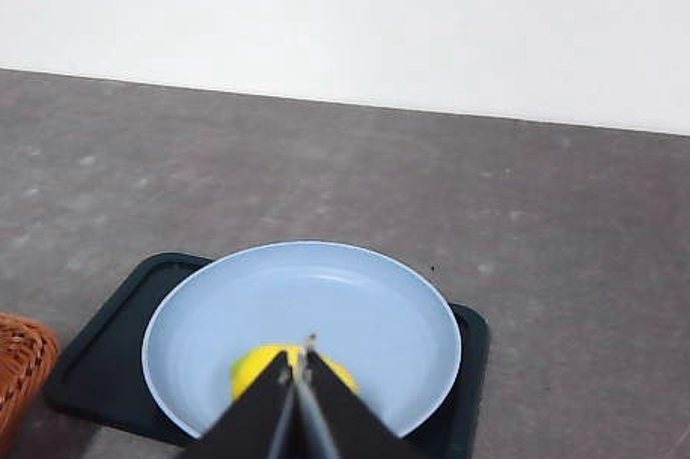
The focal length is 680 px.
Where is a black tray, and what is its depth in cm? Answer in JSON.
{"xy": [95, 383], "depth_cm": 44.0}
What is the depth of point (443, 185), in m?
0.636
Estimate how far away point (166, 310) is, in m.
0.454
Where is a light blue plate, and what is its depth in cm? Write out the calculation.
Position in the image: (377, 315)
Edges: (143, 338), (458, 338)
Size in pixels = 458 - 143 = 315 px
Real size ≈ 19.8 cm
Distance = focal length * real size / size in pixels = 680 * 19.8 / 315 = 42.7 cm
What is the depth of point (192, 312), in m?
0.466
